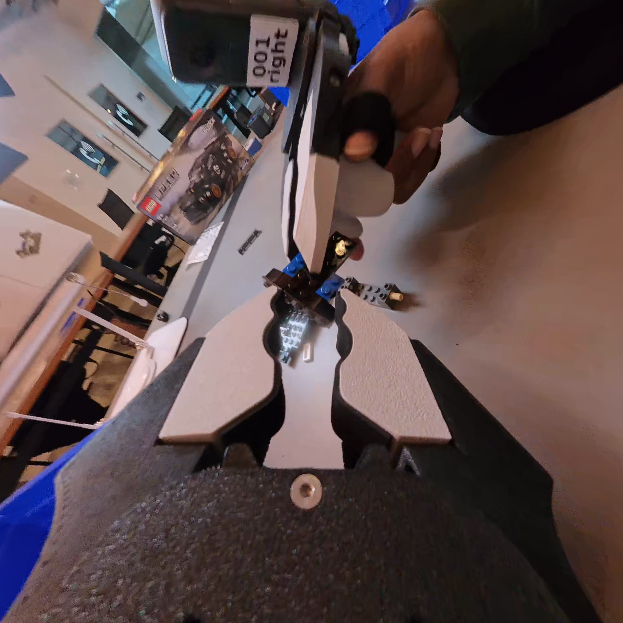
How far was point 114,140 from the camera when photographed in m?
4.334

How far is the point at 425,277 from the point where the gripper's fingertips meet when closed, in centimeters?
9.9

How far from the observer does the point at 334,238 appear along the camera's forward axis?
0.490 feet

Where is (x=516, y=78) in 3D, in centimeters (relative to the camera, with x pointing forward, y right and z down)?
(20.1, 15.8, -17.9)

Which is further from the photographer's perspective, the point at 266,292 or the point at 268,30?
the point at 268,30

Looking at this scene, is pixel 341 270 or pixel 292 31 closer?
pixel 292 31

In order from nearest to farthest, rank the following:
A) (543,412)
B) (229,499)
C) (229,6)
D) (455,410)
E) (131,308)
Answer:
(229,499) → (455,410) → (543,412) → (229,6) → (131,308)

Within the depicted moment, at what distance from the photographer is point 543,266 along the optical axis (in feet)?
0.482

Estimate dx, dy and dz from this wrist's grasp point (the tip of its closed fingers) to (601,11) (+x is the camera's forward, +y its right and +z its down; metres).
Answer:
(0.031, 0.194, -0.190)

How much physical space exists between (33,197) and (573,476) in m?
5.462

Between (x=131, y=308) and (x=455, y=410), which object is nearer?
(x=455, y=410)

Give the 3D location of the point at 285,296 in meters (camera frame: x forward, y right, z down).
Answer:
(0.148, -0.015, -0.009)

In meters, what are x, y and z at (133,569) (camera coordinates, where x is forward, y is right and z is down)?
(0.040, -0.027, 0.039)

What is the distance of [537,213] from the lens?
16.3 cm

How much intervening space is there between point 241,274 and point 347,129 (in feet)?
0.979

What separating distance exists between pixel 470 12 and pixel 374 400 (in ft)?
0.794

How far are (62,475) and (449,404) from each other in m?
0.262

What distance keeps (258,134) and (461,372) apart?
85.6 centimetres

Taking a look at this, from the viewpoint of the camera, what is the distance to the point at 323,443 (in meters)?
0.183

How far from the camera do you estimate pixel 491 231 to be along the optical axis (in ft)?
0.576

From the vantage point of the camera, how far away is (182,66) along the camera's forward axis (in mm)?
158

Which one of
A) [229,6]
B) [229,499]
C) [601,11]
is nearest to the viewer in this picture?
[229,499]

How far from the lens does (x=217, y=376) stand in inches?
3.03

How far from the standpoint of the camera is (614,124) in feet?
0.517

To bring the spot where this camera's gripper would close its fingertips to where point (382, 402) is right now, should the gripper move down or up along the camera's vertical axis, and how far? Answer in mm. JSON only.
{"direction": "down", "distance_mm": 34}

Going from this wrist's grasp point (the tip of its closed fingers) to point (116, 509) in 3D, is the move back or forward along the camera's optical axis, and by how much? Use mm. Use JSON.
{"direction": "back", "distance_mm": 94}

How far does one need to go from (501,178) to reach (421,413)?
0.671 feet
